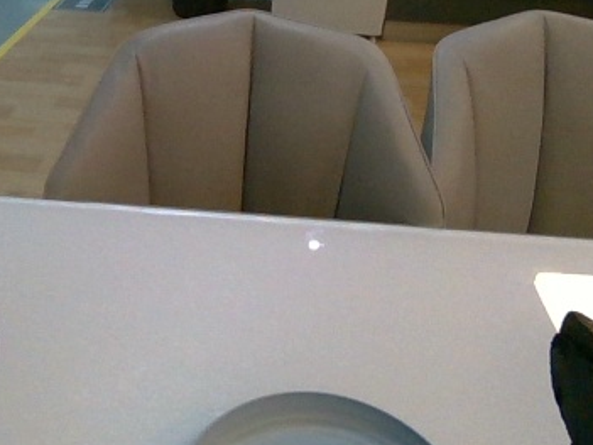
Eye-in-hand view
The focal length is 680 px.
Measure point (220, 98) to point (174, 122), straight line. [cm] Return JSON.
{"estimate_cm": 6.5}

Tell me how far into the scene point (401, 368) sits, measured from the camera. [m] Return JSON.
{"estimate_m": 0.593}

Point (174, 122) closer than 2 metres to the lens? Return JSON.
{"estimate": true}

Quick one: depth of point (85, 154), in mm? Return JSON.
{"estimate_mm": 786}

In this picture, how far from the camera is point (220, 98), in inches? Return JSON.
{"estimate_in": 32.9}

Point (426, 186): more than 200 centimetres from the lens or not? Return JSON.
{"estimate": false}

